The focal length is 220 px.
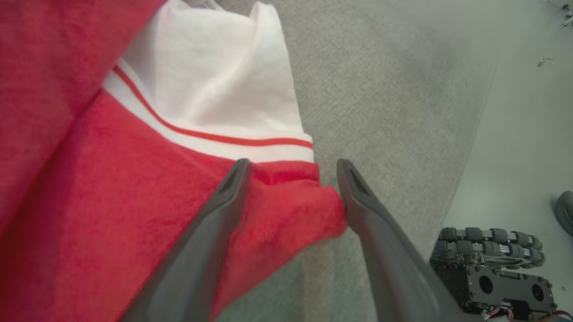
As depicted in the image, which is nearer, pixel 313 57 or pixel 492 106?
pixel 313 57

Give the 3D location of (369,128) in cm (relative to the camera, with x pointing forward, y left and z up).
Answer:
(13.6, -5.2, 1.6)

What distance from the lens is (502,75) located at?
0.229 meters

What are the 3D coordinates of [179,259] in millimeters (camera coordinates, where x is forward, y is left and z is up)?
(60, 30, -30)

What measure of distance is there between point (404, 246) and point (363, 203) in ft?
0.065

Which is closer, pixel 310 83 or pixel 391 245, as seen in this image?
pixel 391 245

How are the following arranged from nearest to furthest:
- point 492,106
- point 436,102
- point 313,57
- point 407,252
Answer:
point 407,252, point 313,57, point 436,102, point 492,106

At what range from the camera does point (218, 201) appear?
7.8 centimetres

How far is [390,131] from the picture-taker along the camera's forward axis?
0.141 m

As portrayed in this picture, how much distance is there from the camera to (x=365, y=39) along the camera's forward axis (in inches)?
6.55

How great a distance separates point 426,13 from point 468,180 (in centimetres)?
17.0

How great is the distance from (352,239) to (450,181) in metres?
0.094

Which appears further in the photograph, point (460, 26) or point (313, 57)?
point (460, 26)

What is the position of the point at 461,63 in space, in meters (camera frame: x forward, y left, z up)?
(0.203, -0.168, 0.087)

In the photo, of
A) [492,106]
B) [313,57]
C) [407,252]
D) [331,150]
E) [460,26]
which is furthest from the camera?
[460,26]

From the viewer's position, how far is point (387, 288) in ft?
0.195

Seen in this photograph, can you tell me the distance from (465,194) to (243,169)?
16.1 cm

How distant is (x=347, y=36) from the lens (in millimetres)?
162

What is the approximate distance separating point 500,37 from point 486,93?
0.121 metres

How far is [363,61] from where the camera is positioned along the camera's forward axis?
15.7 cm

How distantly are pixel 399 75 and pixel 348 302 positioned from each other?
155mm

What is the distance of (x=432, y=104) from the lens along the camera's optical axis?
0.545ft

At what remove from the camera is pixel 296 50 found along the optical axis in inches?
5.54
